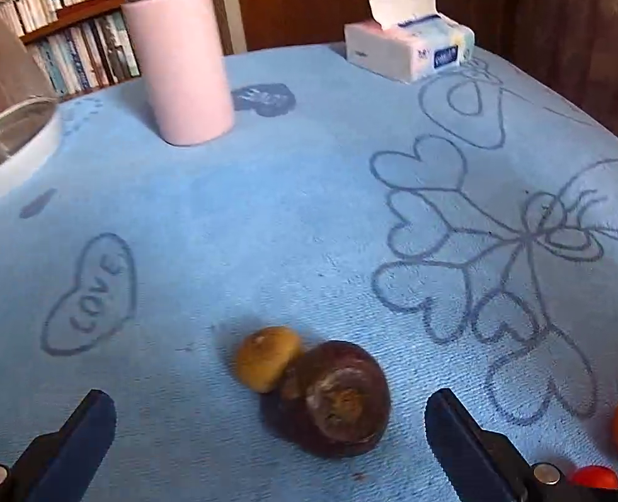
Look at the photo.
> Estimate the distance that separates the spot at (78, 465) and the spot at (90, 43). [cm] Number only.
117
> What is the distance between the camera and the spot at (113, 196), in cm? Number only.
24
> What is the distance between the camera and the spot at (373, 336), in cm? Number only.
17
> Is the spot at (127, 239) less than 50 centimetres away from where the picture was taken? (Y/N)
Y
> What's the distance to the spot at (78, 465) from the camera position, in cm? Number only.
7
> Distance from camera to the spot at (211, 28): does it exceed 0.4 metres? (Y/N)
N
